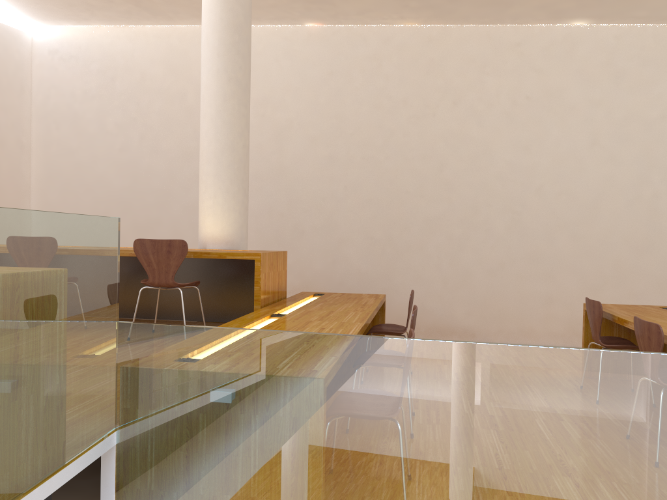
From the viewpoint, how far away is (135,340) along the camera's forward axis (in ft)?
6.78

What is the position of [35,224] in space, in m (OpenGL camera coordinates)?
(-0.82, 0.07, -1.58)

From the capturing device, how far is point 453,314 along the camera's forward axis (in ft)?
20.6

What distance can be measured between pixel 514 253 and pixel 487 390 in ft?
15.2

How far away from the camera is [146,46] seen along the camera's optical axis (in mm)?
6791

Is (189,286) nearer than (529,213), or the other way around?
(189,286)

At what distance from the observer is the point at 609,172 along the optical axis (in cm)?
602

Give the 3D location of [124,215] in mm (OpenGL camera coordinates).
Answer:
(-2480, 406, -6863)

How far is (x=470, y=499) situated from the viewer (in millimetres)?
1801

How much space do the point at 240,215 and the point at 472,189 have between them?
2.66 metres

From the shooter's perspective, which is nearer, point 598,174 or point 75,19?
point 598,174

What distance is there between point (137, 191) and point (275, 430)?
18.0ft

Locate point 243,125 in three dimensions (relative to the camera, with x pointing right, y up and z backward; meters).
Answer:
(-0.77, 1.06, -4.95)

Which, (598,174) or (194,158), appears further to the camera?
(194,158)

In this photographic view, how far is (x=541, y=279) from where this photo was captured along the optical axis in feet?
20.1

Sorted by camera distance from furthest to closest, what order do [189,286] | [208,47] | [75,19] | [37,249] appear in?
[75,19] → [208,47] → [189,286] → [37,249]

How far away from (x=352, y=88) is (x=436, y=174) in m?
1.34

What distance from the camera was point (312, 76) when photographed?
6.49 m

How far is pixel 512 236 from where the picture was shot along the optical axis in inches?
243

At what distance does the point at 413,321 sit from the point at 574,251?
358cm

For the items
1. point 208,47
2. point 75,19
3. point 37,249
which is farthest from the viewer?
point 75,19

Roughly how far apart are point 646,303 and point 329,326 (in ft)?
14.1

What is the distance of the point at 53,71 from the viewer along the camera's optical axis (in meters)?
6.98
